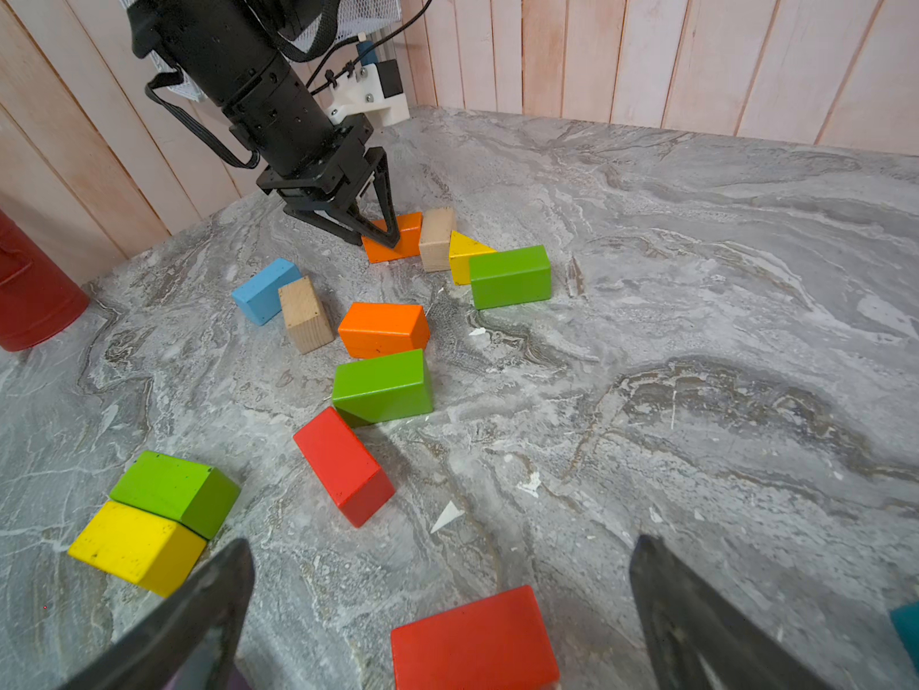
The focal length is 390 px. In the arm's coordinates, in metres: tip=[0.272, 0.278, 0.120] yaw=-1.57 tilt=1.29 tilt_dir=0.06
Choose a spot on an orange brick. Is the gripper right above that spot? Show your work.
Orange brick: at (381, 329)
Going straight down, the gripper lands at: (486, 639)
Error right in the image ≈ -0.064 m
Error up in the image ≈ 0.172 m
Image right, in the arm's axes = (cos(yaw), sin(yaw)) = (cos(-1.57), sin(-1.57)) = (0.001, -1.000)
Image up, in the arm's axes = (-sin(yaw), cos(yaw)) = (1.000, 0.001)
Move = error right · image right + error up · image up = -0.064 · (0.001, -1.000) + 0.172 · (1.000, 0.001) = (0.172, 0.064) m
Goal = tip + move = (0.272, 0.278) + (0.172, 0.064) = (0.444, 0.342) m
Length of the move = √(0.172² + 0.064²) = 0.184 m
Lined up (within 0.02 m)? 0.184 ≥ 0.02, so no
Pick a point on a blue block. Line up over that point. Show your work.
Blue block: at (258, 295)
Going straight down, the gripper lands at: (486, 639)
Error right in the image ≈ -0.187 m
Error up in the image ≈ 0.240 m
Image right, in the arm's axes = (cos(yaw), sin(yaw)) = (cos(-1.57), sin(-1.57)) = (0.001, -1.000)
Image up, in the arm's axes = (-sin(yaw), cos(yaw)) = (1.000, 0.001)
Move = error right · image right + error up · image up = -0.187 · (0.001, -1.000) + 0.240 · (1.000, 0.001) = (0.240, 0.187) m
Goal = tip + move = (0.272, 0.278) + (0.240, 0.187) = (0.512, 0.465) m
Length of the move = √(0.240² + 0.187²) = 0.304 m
Lined up to begin with (within 0.02 m)? 0.304 ≥ 0.02, so no
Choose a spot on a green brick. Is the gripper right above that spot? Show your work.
Green brick: at (170, 487)
Going straight down, the gripper lands at: (486, 639)
Error right in the image ≈ -0.177 m
Error up in the image ≈ 0.072 m
Image right, in the arm's axes = (cos(yaw), sin(yaw)) = (cos(-1.57), sin(-1.57)) = (0.001, -1.000)
Image up, in the arm's axes = (-sin(yaw), cos(yaw)) = (1.000, 0.001)
Move = error right · image right + error up · image up = -0.177 · (0.001, -1.000) + 0.072 · (1.000, 0.001) = (0.072, 0.177) m
Goal = tip + move = (0.272, 0.278) + (0.072, 0.177) = (0.344, 0.455) m
Length of the move = √(0.072² + 0.177²) = 0.191 m
Lined up (within 0.02 m)? 0.191 ≥ 0.02, so no
